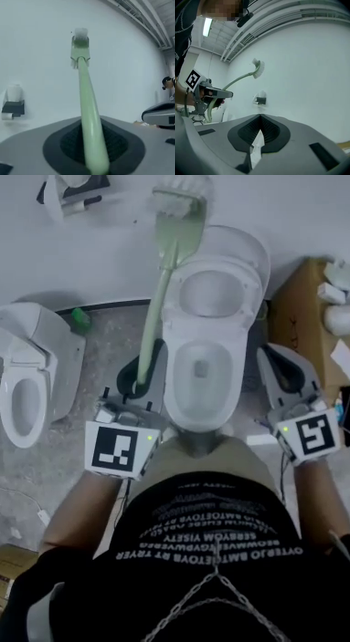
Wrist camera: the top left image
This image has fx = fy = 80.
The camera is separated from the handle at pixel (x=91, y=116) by 0.097 m.
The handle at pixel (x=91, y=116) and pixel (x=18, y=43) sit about 0.656 m from each other.
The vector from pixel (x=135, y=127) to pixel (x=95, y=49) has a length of 0.793 m.
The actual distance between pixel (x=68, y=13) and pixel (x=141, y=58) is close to 1.365 m.
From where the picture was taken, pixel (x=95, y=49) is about 0.754 m away.
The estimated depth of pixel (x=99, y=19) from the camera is 0.798 m.
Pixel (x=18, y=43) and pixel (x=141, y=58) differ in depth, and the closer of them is pixel (x=18, y=43).
